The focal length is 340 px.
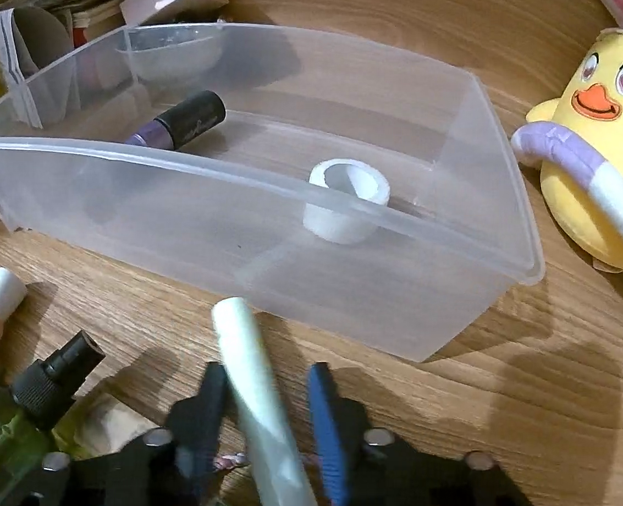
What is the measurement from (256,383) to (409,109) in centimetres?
19.0

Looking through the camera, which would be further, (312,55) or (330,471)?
(312,55)

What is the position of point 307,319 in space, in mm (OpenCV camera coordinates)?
(-2, 27, 136)

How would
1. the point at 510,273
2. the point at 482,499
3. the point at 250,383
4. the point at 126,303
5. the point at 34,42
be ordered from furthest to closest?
the point at 34,42
the point at 126,303
the point at 250,383
the point at 510,273
the point at 482,499

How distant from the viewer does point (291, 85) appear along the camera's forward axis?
21.5 cm

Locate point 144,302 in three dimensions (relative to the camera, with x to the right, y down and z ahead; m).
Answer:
(-0.075, 0.021, 0.138)

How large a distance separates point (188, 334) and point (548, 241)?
0.236 meters

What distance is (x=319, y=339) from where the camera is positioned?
5.40 inches

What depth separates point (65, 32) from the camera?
195mm

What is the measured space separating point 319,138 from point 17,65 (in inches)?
10.34

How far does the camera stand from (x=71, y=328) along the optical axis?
12.4 centimetres

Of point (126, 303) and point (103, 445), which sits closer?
point (103, 445)

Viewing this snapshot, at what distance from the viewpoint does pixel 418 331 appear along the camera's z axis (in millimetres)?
117

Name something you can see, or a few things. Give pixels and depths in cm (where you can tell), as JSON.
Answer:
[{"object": "dark purple bottle", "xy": [182, 123], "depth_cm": 18.8}, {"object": "white tape roll", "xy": [347, 200], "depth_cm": 8.1}, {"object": "clear plastic bin", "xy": [463, 304]}, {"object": "pale green tube", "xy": [276, 447], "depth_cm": 9.2}]

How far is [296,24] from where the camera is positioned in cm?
27.1

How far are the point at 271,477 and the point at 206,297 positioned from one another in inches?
3.27

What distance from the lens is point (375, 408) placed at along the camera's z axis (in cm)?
12.1

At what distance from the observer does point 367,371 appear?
0.428 ft
